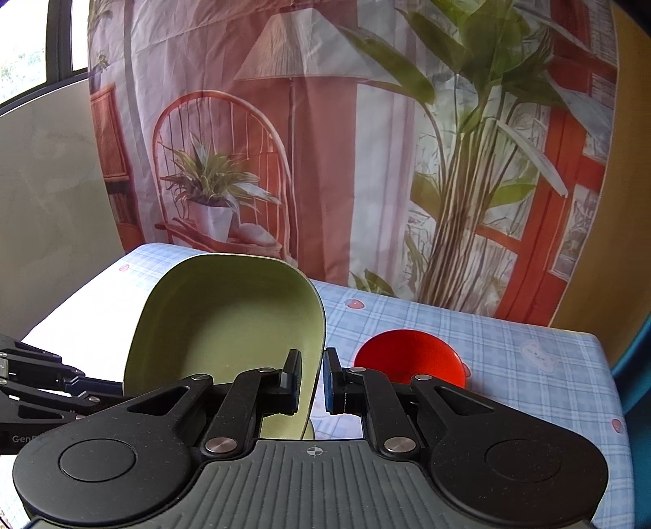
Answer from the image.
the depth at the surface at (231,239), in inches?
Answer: 26.4 in
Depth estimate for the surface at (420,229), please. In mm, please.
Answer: 472 mm
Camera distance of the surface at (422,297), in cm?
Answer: 54.3 cm
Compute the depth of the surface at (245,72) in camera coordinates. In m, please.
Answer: 0.437 m
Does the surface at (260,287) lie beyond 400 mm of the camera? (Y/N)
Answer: N
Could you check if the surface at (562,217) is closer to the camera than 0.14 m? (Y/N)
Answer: N
